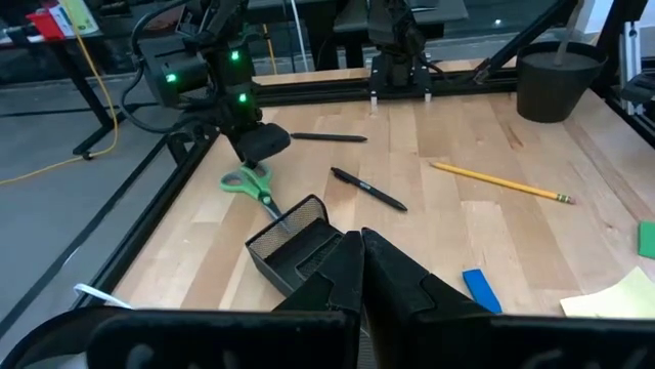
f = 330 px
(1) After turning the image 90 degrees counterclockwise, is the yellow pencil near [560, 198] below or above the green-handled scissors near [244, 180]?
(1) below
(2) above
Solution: (2)
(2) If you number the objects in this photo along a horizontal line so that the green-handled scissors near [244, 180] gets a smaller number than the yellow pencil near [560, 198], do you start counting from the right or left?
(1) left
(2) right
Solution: (1)
